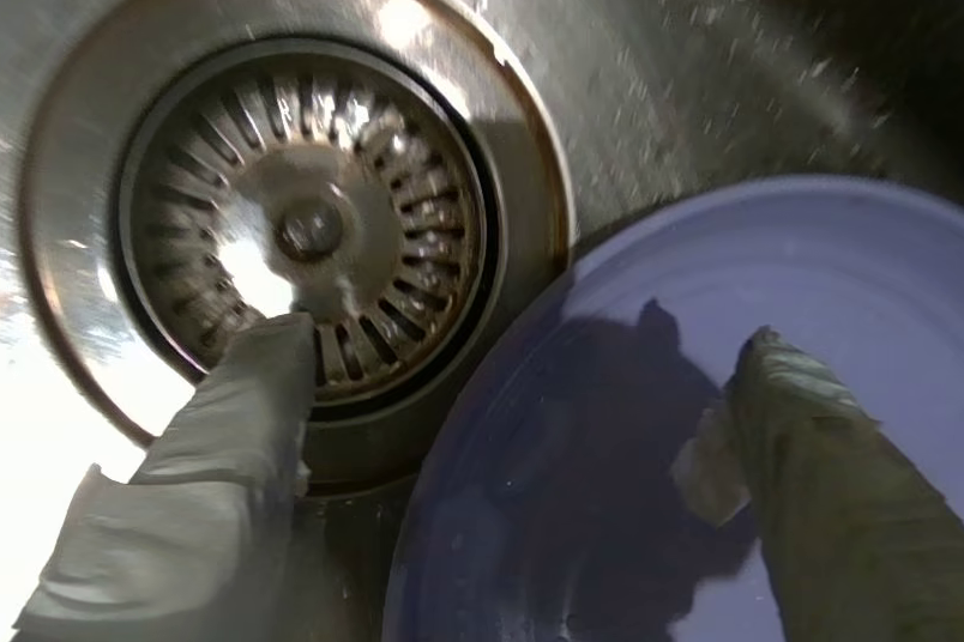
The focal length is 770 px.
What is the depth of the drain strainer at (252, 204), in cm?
17.2
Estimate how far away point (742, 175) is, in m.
0.199
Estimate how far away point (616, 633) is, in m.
0.193
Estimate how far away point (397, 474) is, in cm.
18.3
